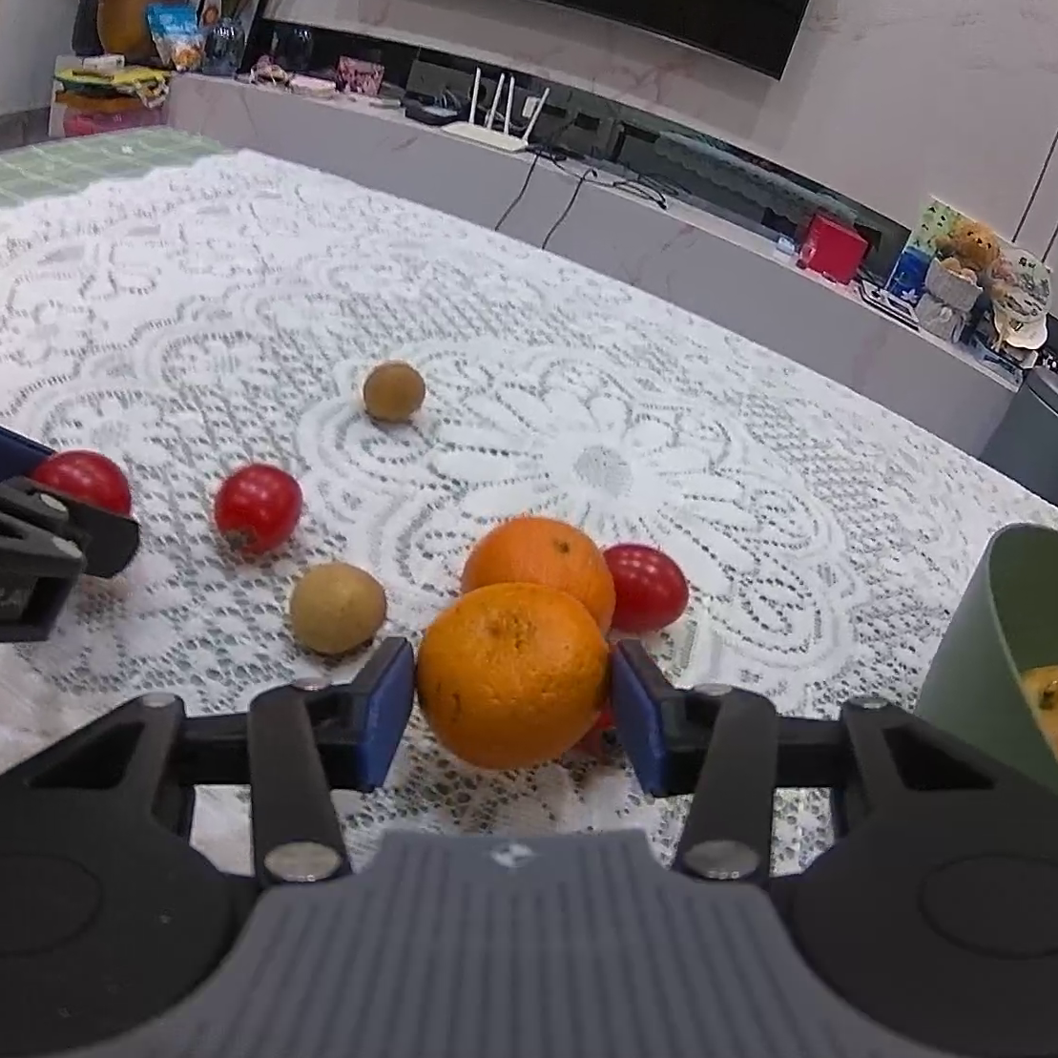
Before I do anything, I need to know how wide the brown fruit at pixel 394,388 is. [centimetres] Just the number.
2.7
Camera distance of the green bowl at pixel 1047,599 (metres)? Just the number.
0.231
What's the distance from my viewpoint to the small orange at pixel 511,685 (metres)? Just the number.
0.133
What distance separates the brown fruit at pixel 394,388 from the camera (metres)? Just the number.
0.295
